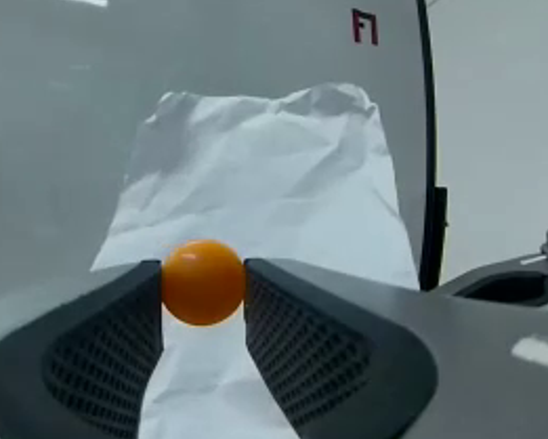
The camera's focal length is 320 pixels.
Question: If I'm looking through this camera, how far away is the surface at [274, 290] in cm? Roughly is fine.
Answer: Measured from the camera, the surface at [274, 290] is 10 cm away.

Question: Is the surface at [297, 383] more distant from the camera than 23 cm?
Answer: no

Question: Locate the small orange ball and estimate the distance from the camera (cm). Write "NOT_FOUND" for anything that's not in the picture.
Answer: [206, 286], 11 cm

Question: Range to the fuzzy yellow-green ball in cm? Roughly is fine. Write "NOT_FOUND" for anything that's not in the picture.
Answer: NOT_FOUND

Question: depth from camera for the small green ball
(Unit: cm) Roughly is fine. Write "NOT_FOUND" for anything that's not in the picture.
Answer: NOT_FOUND

